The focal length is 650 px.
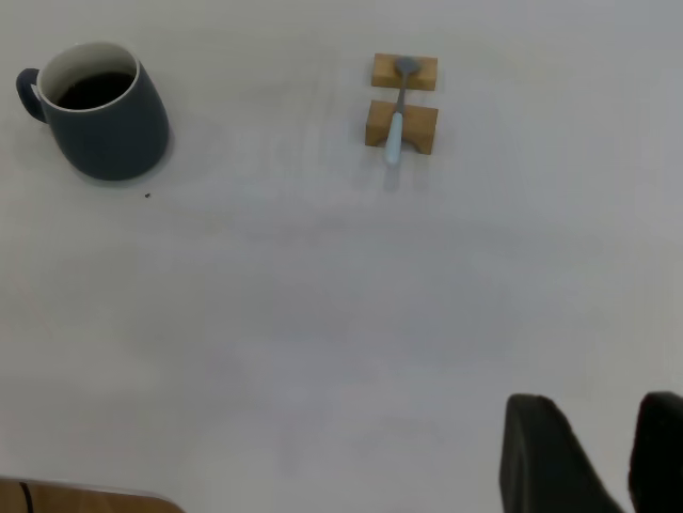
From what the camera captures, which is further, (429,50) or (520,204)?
(429,50)

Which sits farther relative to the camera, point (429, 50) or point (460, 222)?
point (429, 50)

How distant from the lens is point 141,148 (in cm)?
54.8

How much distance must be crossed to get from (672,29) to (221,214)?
491 mm

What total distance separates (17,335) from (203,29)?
34.9cm

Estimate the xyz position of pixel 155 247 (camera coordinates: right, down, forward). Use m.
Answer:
(-0.149, -0.013, 0.535)

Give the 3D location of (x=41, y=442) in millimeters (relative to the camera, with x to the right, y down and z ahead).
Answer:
(-206, 126, 458)

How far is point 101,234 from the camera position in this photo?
1.774 feet

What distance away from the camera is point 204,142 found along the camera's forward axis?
1.931 ft

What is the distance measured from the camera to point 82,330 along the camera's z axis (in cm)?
49.9

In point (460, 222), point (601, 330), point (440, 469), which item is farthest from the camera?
point (460, 222)

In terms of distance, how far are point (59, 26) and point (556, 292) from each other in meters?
0.54

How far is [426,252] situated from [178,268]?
202 millimetres

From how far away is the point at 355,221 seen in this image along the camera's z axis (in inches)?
21.58

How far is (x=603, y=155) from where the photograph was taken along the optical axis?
58.2cm

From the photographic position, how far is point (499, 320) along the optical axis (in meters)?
0.50

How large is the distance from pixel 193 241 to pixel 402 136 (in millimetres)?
205

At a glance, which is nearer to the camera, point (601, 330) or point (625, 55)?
point (601, 330)

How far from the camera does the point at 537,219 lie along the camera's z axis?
54.9 centimetres

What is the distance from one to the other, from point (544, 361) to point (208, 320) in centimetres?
25.7

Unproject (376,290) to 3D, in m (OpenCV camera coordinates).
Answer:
(0.031, 0.022, 0.516)

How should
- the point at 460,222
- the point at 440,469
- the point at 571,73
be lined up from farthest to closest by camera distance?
1. the point at 571,73
2. the point at 460,222
3. the point at 440,469

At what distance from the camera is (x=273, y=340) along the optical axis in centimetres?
49.5
